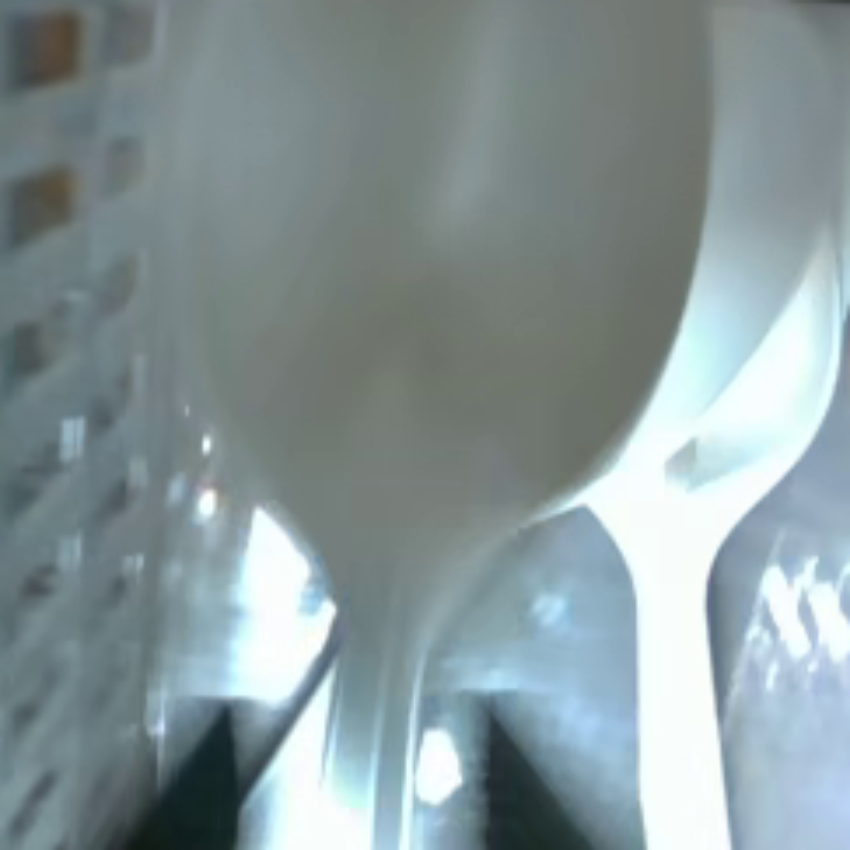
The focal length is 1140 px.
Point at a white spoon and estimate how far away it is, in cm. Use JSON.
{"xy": [431, 134], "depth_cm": 13.0}
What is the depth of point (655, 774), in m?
0.156
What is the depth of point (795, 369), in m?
0.132
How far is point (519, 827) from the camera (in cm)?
7.4
